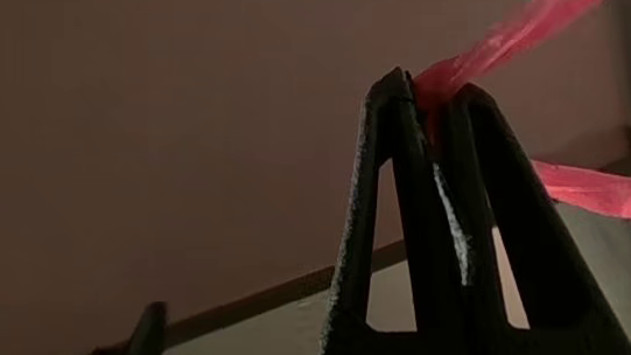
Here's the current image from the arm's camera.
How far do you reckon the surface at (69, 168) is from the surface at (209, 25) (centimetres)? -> 18.7 cm
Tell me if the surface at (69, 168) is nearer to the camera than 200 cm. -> yes
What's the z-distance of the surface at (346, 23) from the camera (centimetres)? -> 74.1 cm
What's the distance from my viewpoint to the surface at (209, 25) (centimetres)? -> 71.1 cm
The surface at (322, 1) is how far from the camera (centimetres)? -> 72.9 cm
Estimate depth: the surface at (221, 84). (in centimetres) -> 73.1 cm
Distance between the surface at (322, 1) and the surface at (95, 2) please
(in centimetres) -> 21.1 cm
